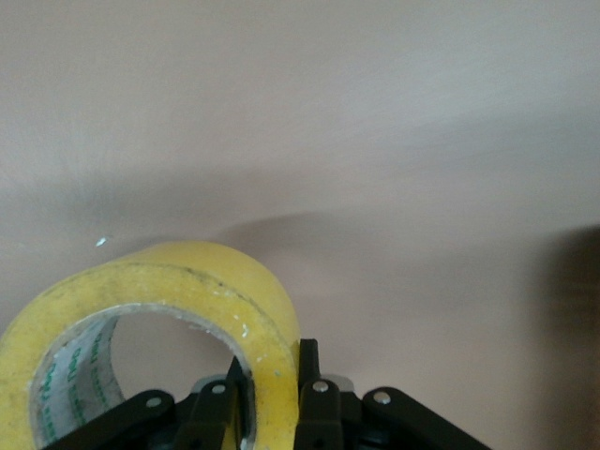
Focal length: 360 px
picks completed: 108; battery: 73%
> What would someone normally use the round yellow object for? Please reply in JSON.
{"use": "sticking, sealing or binding things together"}
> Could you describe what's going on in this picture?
A black gripper is pinching the side of a roll of yellow tape, with one finger through the hole and the other on the outside. Behind it is a plain, pale greyish-beige surface with soft shadows. A blurry dark brown shape shows at the right edge.
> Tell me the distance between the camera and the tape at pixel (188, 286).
0.116 metres
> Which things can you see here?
I can see a roll of tape, a black gripper, a plain pale surface and a blurry dark brown shape.
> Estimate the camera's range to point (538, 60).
0.194 metres
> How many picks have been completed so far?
108 picks have been completed.
